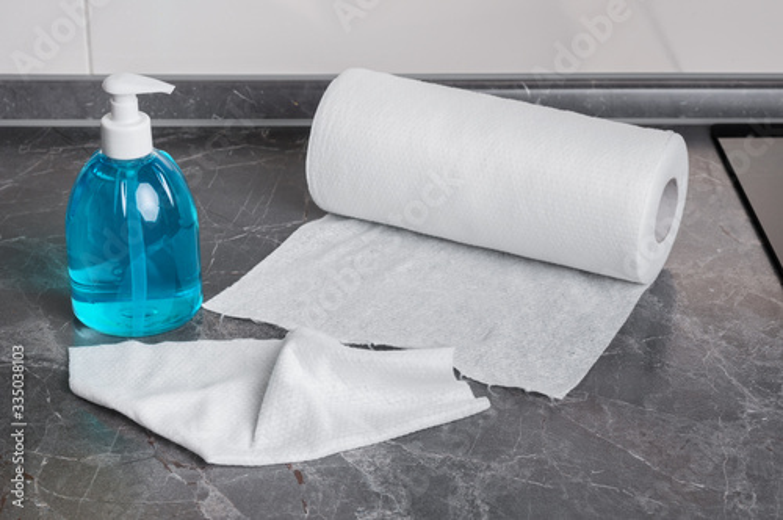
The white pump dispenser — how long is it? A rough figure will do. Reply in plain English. Estimated 5 cm.
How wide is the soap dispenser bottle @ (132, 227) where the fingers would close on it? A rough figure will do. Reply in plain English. The soap dispenser bottle @ (132, 227): about 7 cm.
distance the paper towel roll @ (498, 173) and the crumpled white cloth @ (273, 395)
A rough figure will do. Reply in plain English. About 24 cm apart.
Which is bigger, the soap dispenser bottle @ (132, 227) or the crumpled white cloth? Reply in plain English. Looks like the crumpled white cloth.
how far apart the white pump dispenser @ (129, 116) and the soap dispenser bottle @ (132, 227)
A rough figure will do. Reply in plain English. Roughly 6 cm in a straight line.
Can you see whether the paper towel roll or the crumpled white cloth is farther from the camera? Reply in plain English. The paper towel roll is further.
